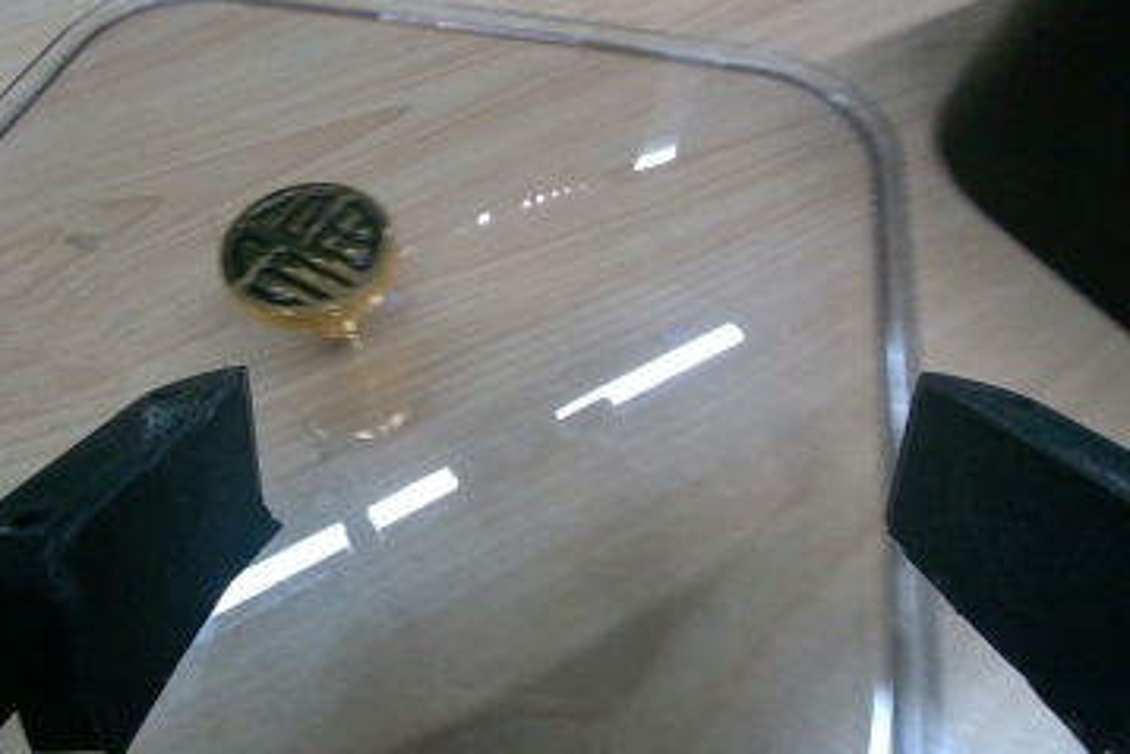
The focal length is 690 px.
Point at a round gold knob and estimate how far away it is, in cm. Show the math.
Pixel: (307, 257)
Opposite edges: (222, 260), (392, 260)
Size in pixels = 392 - 222 = 170 px
Actual size ≈ 3.2 cm
Depth = focal length * actual size / size in pixels = 690 * 3.2 / 170 = 13.0 cm
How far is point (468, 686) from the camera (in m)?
0.121
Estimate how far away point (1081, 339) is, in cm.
15.6
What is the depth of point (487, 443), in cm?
14.5
